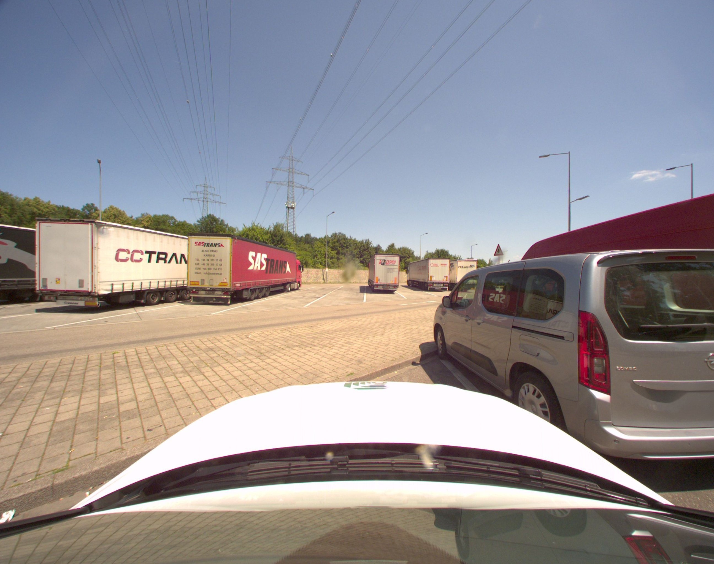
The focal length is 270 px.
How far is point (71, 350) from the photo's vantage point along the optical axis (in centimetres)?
574

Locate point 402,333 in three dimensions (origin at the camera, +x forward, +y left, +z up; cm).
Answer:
(712, -107, -139)

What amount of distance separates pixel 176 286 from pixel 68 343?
10.8 metres

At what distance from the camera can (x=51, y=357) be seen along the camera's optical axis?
5.16 metres

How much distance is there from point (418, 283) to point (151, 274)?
30.6 metres

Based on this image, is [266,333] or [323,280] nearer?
[266,333]

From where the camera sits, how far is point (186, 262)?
1471 cm

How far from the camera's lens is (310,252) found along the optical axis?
52.9 meters

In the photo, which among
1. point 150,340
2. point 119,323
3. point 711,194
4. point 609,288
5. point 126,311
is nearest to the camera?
point 609,288

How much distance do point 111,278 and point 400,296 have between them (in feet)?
63.7

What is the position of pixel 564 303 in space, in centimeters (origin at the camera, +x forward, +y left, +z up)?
(221, -168, -19)

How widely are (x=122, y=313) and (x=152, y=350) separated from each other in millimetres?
9581

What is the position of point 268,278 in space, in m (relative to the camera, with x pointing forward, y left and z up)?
(20.54, 7.19, 0.17)

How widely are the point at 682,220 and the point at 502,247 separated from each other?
14.1 meters

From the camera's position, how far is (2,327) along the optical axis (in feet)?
29.0

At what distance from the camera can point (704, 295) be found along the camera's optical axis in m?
2.13

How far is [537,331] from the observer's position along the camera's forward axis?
246 centimetres

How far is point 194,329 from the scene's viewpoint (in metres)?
8.20

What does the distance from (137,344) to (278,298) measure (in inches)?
543

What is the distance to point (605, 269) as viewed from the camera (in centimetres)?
211

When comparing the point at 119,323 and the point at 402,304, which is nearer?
the point at 119,323

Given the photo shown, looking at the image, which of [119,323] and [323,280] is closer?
[119,323]

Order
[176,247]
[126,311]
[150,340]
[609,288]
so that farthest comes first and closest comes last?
[176,247]
[126,311]
[150,340]
[609,288]
